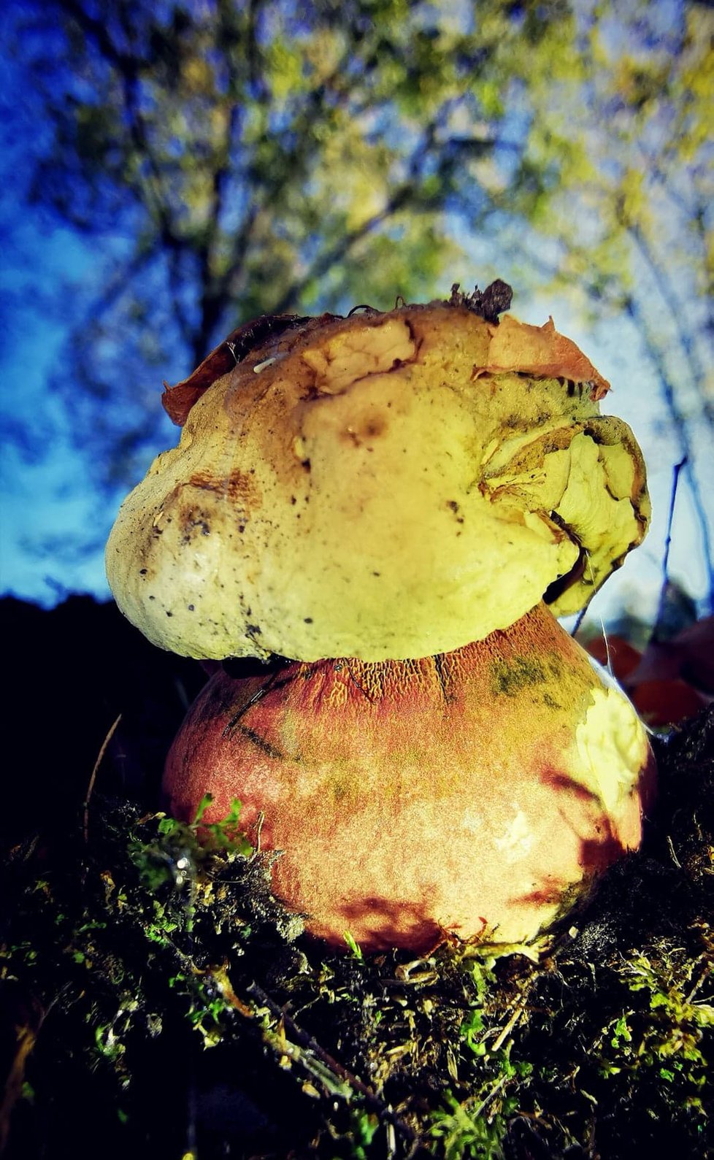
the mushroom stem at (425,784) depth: 122 millimetres
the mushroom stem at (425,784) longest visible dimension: 87 millimetres
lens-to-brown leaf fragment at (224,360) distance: 140 millimetres
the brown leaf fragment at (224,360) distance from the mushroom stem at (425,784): 90 millimetres
